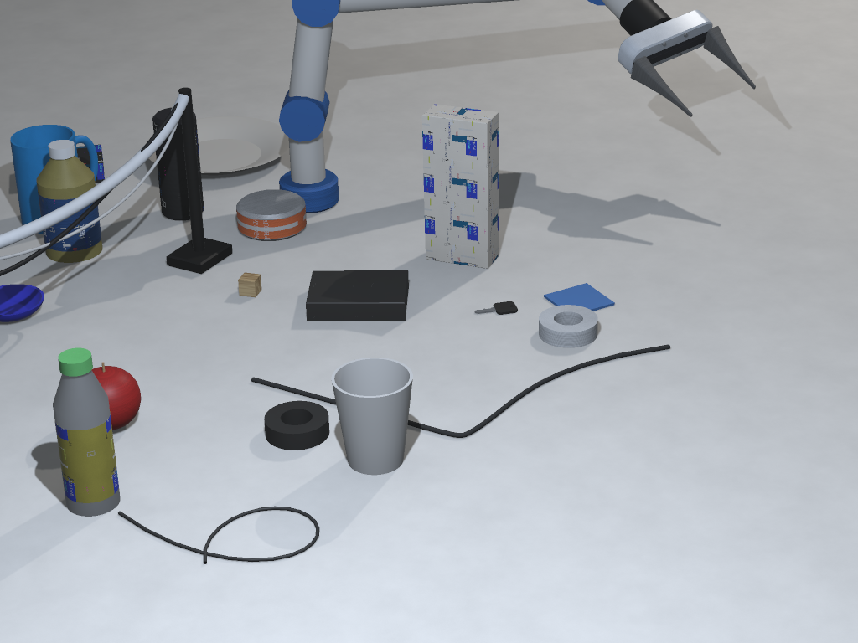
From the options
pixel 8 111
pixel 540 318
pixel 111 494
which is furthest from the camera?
pixel 8 111

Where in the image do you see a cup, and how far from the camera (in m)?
[374,412], 1.740 m

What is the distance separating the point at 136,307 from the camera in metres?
2.106

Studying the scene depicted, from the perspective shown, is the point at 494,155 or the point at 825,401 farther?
the point at 494,155

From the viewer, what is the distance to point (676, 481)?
1.761 meters

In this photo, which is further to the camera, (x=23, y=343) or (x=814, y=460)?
(x=23, y=343)

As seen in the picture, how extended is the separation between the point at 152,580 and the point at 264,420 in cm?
25.4

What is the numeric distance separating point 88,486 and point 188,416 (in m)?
0.195

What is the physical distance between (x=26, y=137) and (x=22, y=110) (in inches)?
15.00

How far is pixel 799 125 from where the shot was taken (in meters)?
2.546

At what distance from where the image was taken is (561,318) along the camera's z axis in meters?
2.035

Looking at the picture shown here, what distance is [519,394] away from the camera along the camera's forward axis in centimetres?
190.3

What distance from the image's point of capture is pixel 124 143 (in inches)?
100.10

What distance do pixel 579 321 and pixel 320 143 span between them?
1.515 ft

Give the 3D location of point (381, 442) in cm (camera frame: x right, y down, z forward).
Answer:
(-4.5, 11.5, 176.2)

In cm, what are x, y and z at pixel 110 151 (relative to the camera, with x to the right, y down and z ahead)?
(-43.4, -23.2, 252.0)

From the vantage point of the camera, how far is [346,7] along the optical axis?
87.67 inches

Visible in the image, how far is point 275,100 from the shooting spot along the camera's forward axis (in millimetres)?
2676
